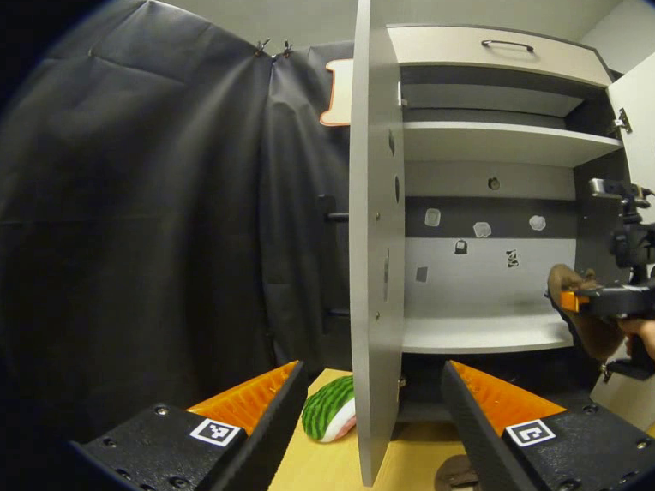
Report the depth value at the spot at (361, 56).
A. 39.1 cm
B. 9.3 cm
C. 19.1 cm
C. 19.1 cm
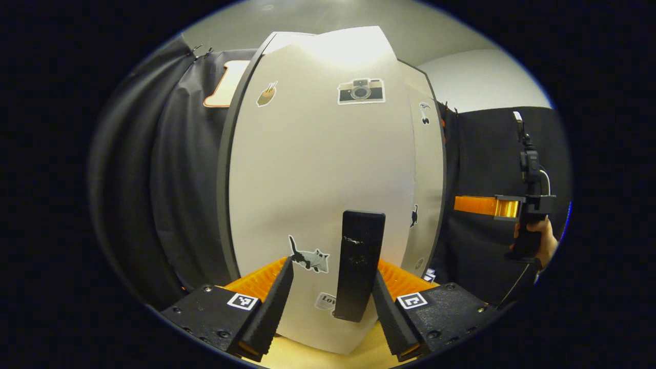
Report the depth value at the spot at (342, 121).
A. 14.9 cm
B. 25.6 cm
A. 14.9 cm
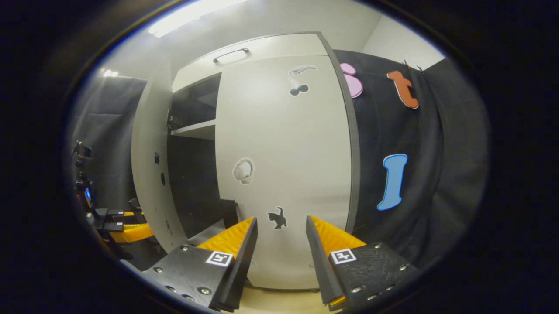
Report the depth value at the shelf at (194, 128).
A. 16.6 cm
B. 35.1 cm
B. 35.1 cm
